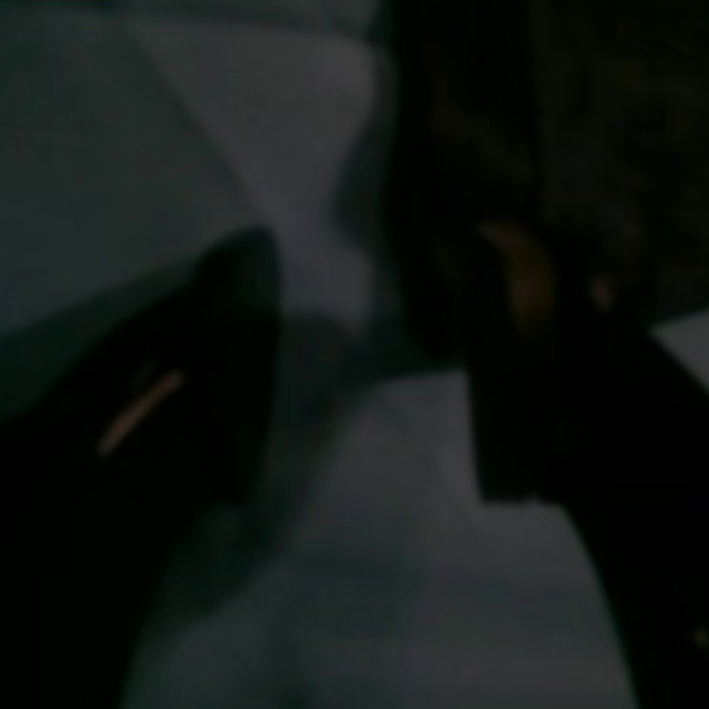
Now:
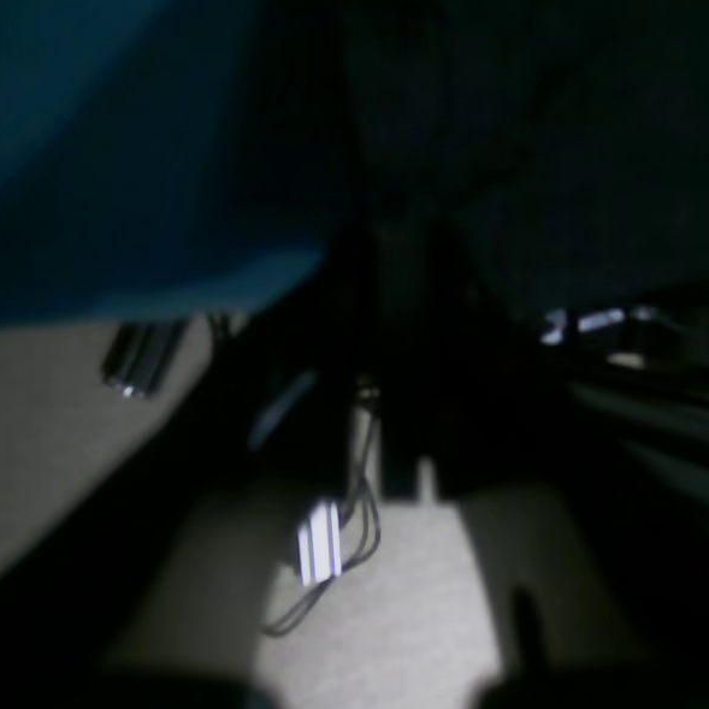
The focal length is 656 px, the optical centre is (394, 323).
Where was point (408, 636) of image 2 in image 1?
out of view
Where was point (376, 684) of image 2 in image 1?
out of view
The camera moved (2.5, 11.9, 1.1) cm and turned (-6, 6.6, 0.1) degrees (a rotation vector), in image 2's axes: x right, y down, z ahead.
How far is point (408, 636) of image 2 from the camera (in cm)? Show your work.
Same point in image 1: out of view, so can't triangulate
Estimated depth ≈ 100.4 cm
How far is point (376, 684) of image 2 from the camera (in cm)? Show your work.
Same point in image 1: out of view, so can't triangulate
Estimated depth ≈ 98.6 cm
